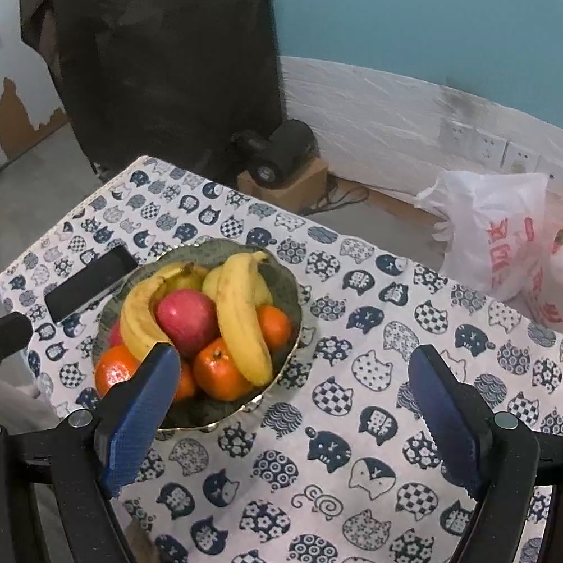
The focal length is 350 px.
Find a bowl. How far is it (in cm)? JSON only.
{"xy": [196, 414], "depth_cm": 32.6}
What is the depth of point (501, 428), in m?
0.068
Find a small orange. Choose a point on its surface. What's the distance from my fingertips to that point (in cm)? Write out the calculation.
Where the fingertips would meet: at (297, 355), depth: about 12.9 cm
Small orange: at (274, 320), depth: about 32.7 cm
Forward = object depth - fingertip depth = 32.7 - 12.9 = 19.8 cm
Right of the fingertips: about -2.1 cm
Down from the fingertips: about 2.1 cm
Straight-line distance = sqrt(forward^2 + right^2 + down^2) = sqrt(19.8^2 + (-2.1)^2 + 2.1^2) = 20.0 cm
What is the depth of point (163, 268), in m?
0.403
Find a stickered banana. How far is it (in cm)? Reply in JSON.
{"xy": [236, 312], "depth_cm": 29.7}
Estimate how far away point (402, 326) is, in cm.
34.3
